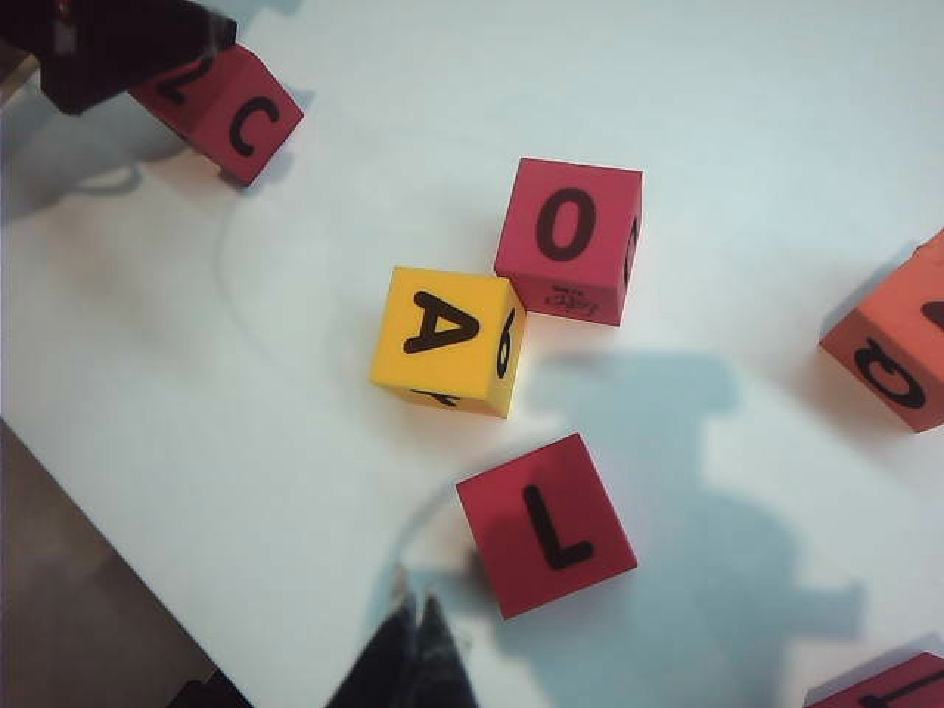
If the robot picked up the pinkish-red block at (568, 242), it would carry it to the orange block at (890, 339) by moving it to the right in the frame.
Since the yellow block at (453, 325) won't move, the red cube at (224, 102) must go to the right in the image to meet it.
